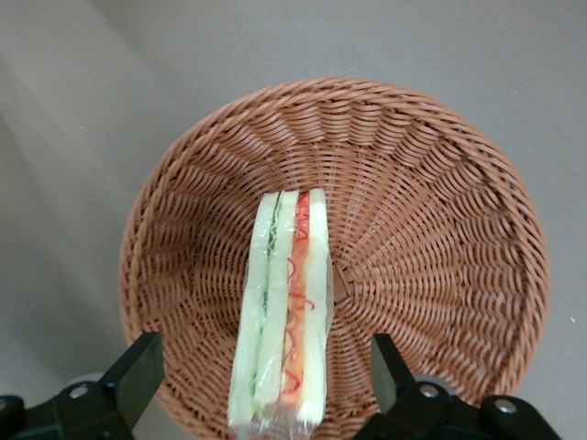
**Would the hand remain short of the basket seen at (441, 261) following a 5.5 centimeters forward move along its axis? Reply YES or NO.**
YES

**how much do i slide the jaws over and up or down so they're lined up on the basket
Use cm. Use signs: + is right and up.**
+12.7, +0.4

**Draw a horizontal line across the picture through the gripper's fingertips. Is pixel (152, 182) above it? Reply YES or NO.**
YES

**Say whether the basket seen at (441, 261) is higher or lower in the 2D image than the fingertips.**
higher

